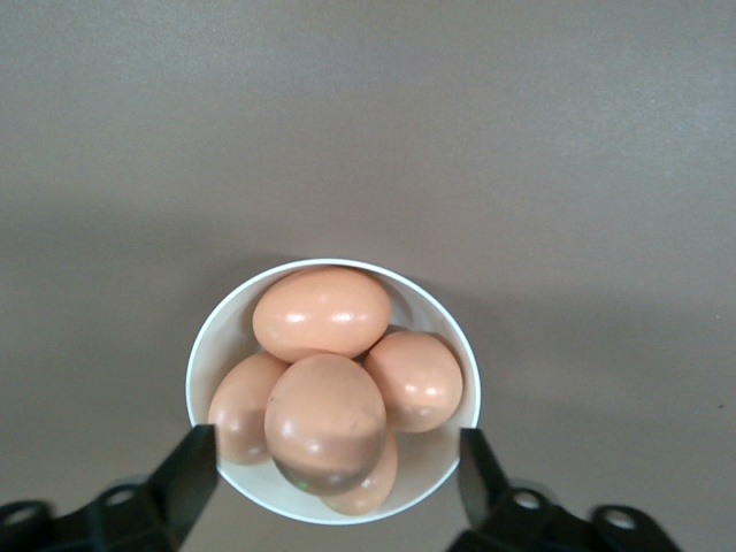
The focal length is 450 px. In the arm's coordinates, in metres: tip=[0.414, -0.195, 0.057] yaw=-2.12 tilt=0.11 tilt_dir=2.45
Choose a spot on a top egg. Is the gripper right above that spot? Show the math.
Top egg: pixel (326, 422)
Going straight down, the gripper lands at: (341, 439)
Error right in the image ≈ -0.005 m
Error up in the image ≈ 0.011 m
Image right, in the arm's axes = (cos(yaw), sin(yaw)) = (cos(-2.12), sin(-2.12)) = (-0.522, -0.853)
Image up, in the arm's axes = (-sin(yaw), cos(yaw)) = (0.853, -0.522)
Move = error right * image right + error up * image up = -0.005 * (-0.522, -0.853) + 0.011 * (0.853, -0.522) = (0.012, -0.001) m
Target = tip + move = (0.414, -0.195) + (0.012, -0.001) = (0.426, -0.196) m
Distance to move = sqrt(0.012^2 + (-0.001)^2) = 0.012 m
Lined up (within 0.02 m)? 0.012 < 0.02, so yes
